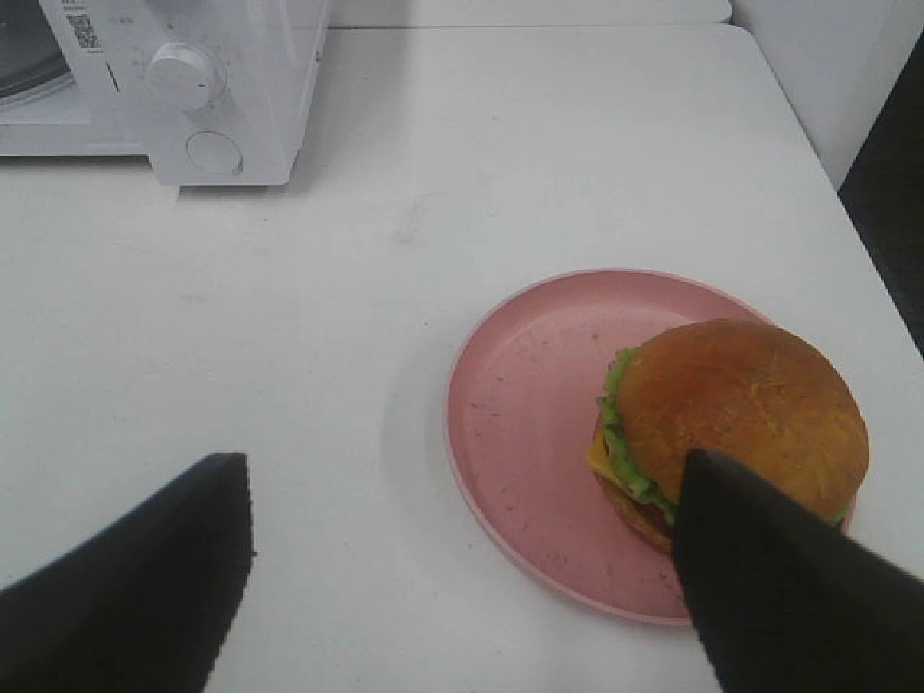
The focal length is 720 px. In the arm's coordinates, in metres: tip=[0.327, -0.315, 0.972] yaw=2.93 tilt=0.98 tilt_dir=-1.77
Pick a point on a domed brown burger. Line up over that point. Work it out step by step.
Domed brown burger: pixel (729, 420)
Going straight down, the gripper lands: below the image
Gap right in the image: about 0.113 m
Gap up in the image: about 0.094 m
Image right, in the arm's axes = (cos(yaw), sin(yaw)) = (cos(2.93), sin(2.93)) = (-0.978, 0.210)
Image up, in the arm's axes = (-sin(yaw), cos(yaw)) = (-0.210, -0.978)
Move = gap right * image right + gap up * image up = 0.113 * (-0.978, 0.210) + 0.094 * (-0.210, -0.978) = (-0.130, -0.068) m
Target = tip + move = (0.327, -0.315) + (-0.130, -0.068) = (0.197, -0.383) m
Length of the move = sqrt((-0.130)^2 + (-0.068)^2) = 0.147 m
Lined up before moving (within 0.02 m)? 0.147 >= 0.02, so no
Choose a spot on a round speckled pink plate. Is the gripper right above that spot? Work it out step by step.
Round speckled pink plate: pixel (529, 420)
Going straight down, the gripper lands: below the image
Gap right in the image: about 0.042 m
Gap up in the image: about 0.140 m
Image right, in the arm's axes = (cos(yaw), sin(yaw)) = (cos(2.93), sin(2.93)) = (-0.978, 0.210)
Image up, in the arm's axes = (-sin(yaw), cos(yaw)) = (-0.210, -0.978)
Move = gap right * image right + gap up * image up = 0.042 * (-0.978, 0.210) + 0.140 * (-0.210, -0.978) = (-0.070, -0.128) m
Target = tip + move = (0.327, -0.315) + (-0.070, -0.128) = (0.257, -0.443) m
Length of the move = sqrt((-0.070)^2 + (-0.128)^2) = 0.146 m
Lined up (within 0.02 m)? 0.146 >= 0.02, so no
